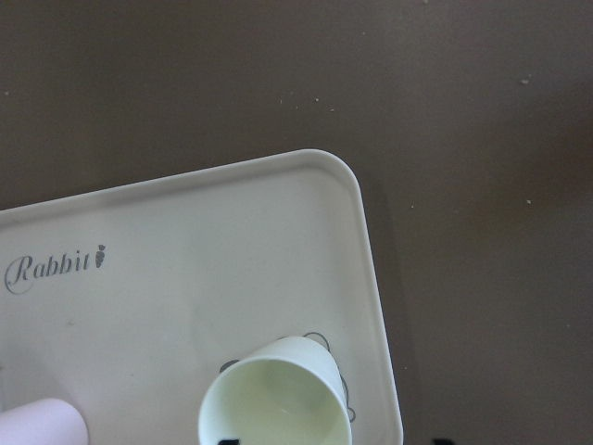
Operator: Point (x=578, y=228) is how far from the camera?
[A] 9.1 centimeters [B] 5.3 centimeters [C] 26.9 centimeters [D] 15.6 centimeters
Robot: [C] 26.9 centimeters
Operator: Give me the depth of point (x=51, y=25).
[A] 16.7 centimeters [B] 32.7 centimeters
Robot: [B] 32.7 centimeters
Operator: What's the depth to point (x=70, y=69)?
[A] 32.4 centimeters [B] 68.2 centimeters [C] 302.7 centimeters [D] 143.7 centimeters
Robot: [A] 32.4 centimeters
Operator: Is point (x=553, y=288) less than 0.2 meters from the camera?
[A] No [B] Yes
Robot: [A] No
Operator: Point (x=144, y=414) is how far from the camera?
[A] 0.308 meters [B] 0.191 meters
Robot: [A] 0.308 meters
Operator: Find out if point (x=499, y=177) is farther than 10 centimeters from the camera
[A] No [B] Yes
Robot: [B] Yes
